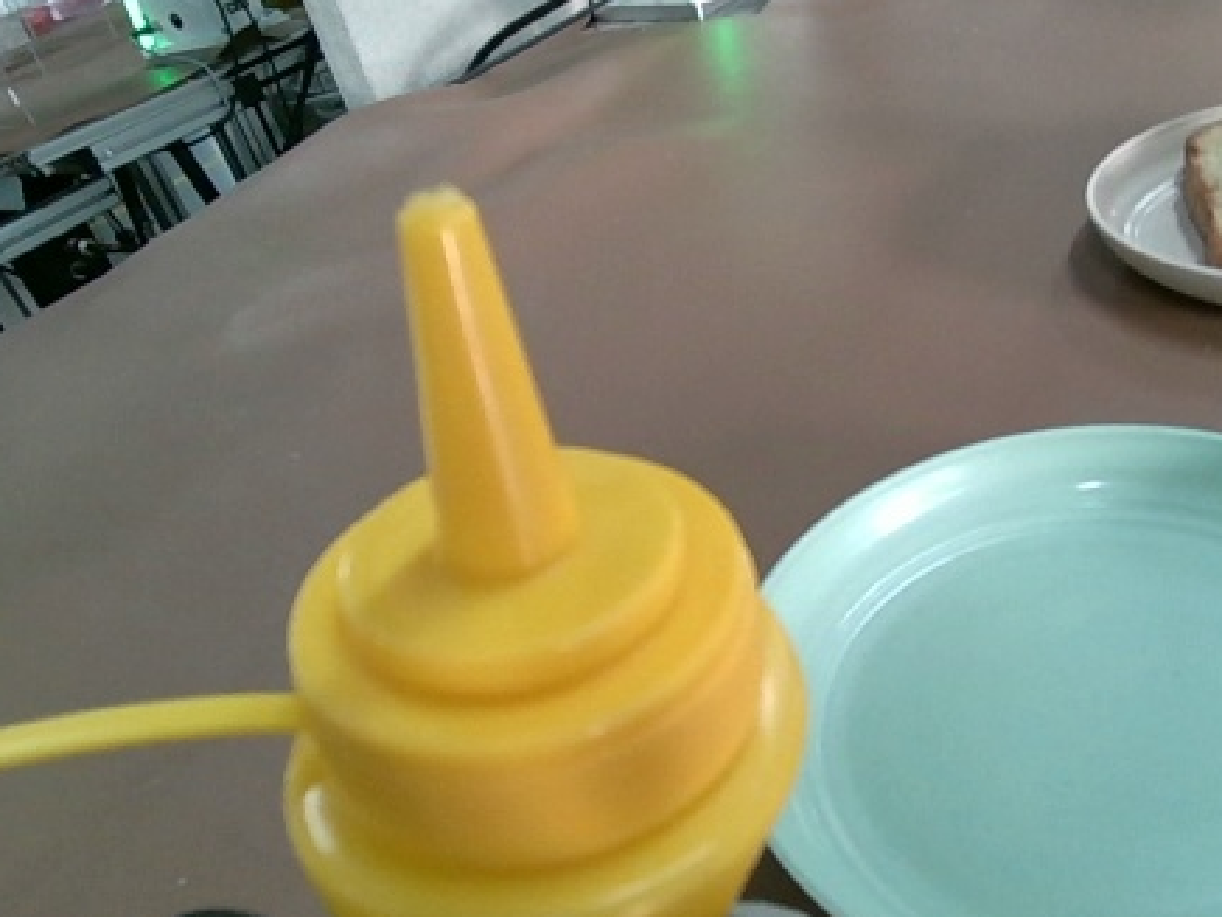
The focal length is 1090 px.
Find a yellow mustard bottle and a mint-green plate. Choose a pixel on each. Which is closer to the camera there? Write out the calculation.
Yellow mustard bottle: pixel (550, 682), depth ≈ 7.8 cm
Mint-green plate: pixel (1203, 744), depth ≈ 27.2 cm
Depths: 7.8 < 27.2
Closer to the camera: yellow mustard bottle
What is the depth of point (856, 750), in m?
0.292
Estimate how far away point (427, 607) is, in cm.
8.1
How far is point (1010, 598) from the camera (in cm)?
32.6
